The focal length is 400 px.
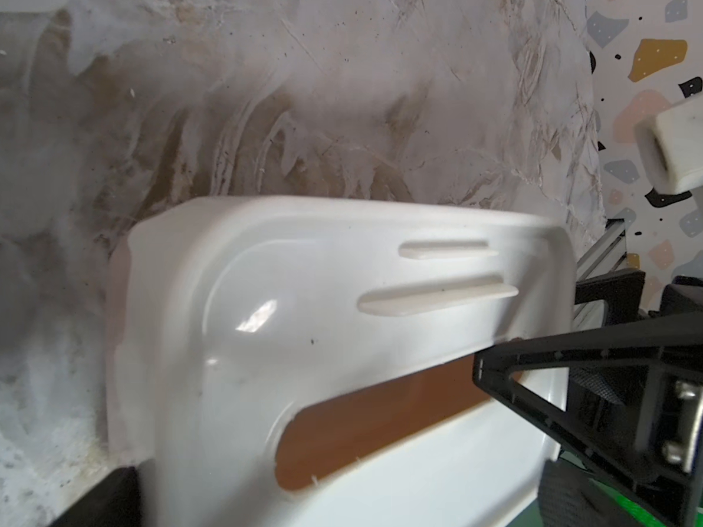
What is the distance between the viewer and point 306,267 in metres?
0.103

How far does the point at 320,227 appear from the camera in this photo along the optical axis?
10.3 cm

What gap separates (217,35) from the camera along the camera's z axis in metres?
0.179

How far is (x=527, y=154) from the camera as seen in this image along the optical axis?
365mm

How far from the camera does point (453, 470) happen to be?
0.155 meters

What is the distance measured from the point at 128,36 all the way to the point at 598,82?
1.761 feet

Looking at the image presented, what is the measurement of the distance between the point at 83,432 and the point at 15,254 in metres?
0.068

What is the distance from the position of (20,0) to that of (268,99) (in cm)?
9.5

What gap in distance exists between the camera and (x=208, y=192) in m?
0.180

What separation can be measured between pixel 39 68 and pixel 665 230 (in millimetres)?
622

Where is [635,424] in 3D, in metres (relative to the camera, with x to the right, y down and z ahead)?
(0.102, 0.054, 0.144)

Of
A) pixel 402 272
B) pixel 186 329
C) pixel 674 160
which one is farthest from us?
pixel 674 160

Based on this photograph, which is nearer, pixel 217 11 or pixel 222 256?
pixel 222 256

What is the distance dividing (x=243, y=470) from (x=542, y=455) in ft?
0.564

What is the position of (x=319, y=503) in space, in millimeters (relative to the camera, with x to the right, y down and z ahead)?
(-9, 59, 105)

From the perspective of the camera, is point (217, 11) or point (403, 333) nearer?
point (403, 333)

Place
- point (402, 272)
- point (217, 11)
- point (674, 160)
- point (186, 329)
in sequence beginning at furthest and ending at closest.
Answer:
1. point (217, 11)
2. point (674, 160)
3. point (402, 272)
4. point (186, 329)

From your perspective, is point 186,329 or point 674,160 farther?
point 674,160

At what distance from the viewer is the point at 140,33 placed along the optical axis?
0.159 metres

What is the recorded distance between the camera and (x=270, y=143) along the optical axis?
0.199m

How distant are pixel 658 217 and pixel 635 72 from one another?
0.551 feet

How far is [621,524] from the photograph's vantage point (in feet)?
0.237

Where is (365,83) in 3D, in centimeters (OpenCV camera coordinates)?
(0.8, -10.1, 23.7)
